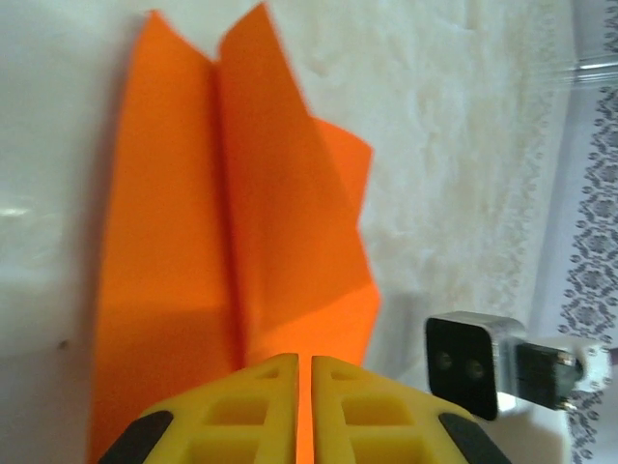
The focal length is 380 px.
1. Calculate the distance from the plane @ (242, 222) to the point at (194, 413). (Unit: millimetres)
48
2. If I'm looking through this camera, how far away is the plane @ (242, 222) in millimetres?
98
3. Find the depth of the point at (612, 150). (Unit: millimetres)
629
4. From where this photo was taken, how far away is the point at (139, 341) in millimetres?
84
5. Could you tell me how far apart the point at (139, 341) and the point at (553, 434) really are in millimetres?
176
6. How far does the camera sit from the point at (553, 434) in millimetres?
163
7. What's the distance from my viewpoint to the point at (194, 413) in millimetres?
64
